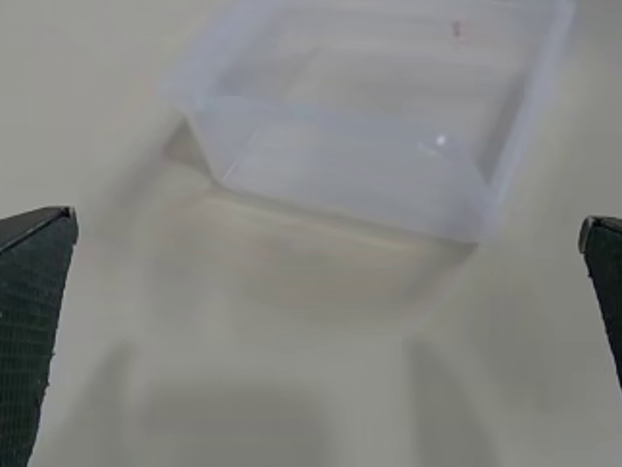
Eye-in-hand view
The surface at (x=388, y=258) sits 8.5 in from the camera.
The depth at the surface at (x=473, y=281) is 8.1 in.
Measured from the camera, the surface at (x=235, y=133) is 8.9 in away.
The distance from the camera to the surface at (x=381, y=464) is 7.0 in.
